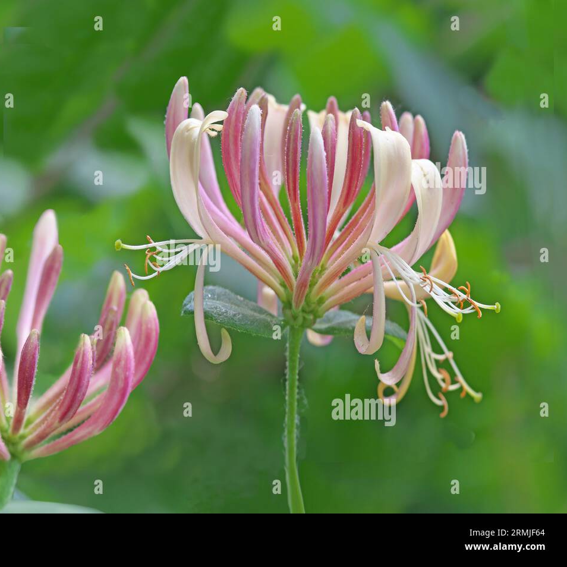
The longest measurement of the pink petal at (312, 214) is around 4 centimetres.
